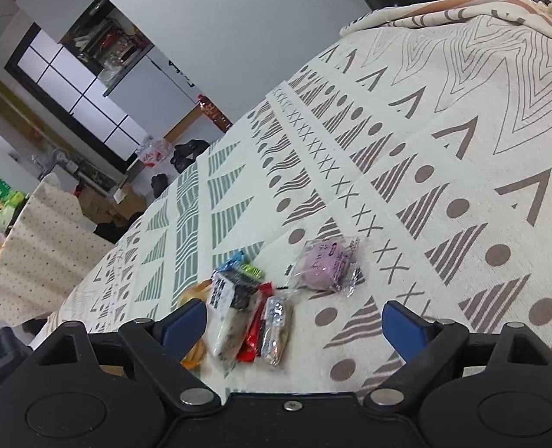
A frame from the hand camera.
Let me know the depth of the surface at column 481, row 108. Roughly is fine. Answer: 8 in
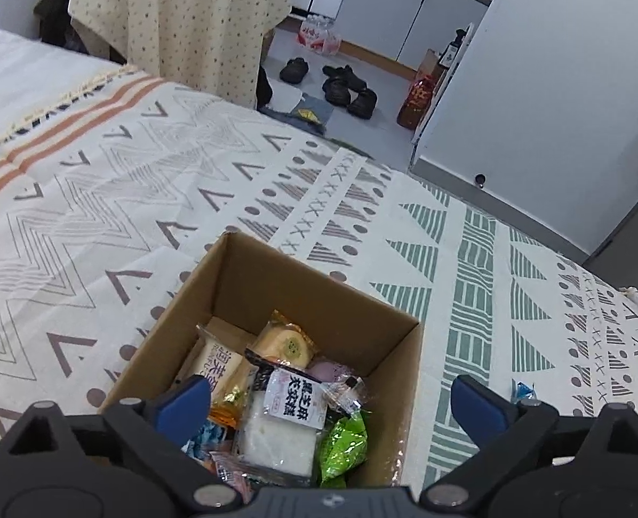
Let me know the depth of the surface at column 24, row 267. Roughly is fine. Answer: 11 in
